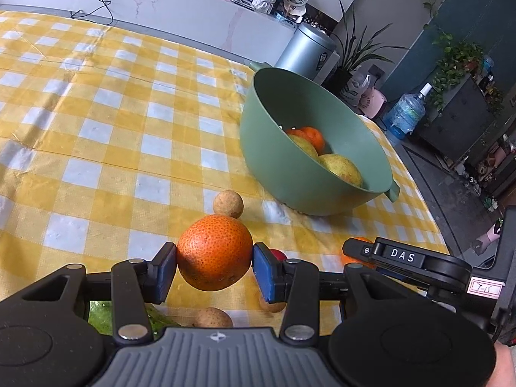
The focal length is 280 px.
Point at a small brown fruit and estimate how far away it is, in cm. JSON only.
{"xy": [227, 203], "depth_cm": 23.8}
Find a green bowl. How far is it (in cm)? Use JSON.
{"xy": [282, 98], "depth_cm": 36.2}
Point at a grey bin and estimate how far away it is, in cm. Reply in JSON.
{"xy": [310, 46], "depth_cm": 139.2}
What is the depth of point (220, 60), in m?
0.476
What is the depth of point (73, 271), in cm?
9.0
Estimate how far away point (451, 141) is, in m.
2.387
